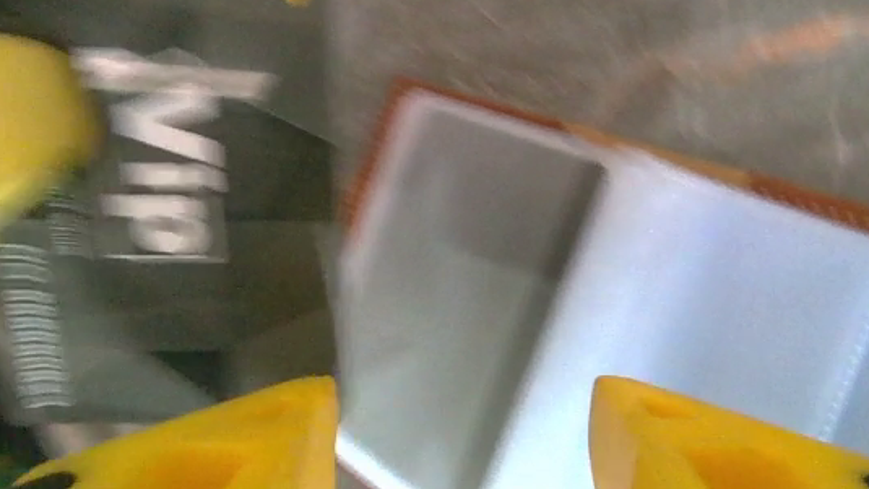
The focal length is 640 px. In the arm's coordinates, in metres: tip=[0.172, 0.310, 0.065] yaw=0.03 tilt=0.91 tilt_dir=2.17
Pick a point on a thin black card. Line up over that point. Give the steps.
Thin black card: at (151, 109)
Going straight down, the gripper lands at: (614, 387)
Offset right in the image: about -0.027 m
Offset up in the image: about 0.041 m
Image right, in the arm's axes = (cos(yaw), sin(yaw)) = (cos(0.03), sin(0.03)) = (1.000, 0.030)
Image up, in the arm's axes = (-sin(yaw), cos(yaw)) = (-0.030, 1.000)
Move = offset right * image right + offset up * image up = -0.027 * (1.000, 0.030) + 0.041 * (-0.030, 1.000) = (-0.028, 0.040) m
New position = tip + move = (0.172, 0.310) + (-0.028, 0.040) = (0.144, 0.350) m
Distance to move = sqrt((-0.028)^2 + 0.040^2) = 0.049 m
Already lined up (within 0.02 m)? 0.049 >= 0.02, so no
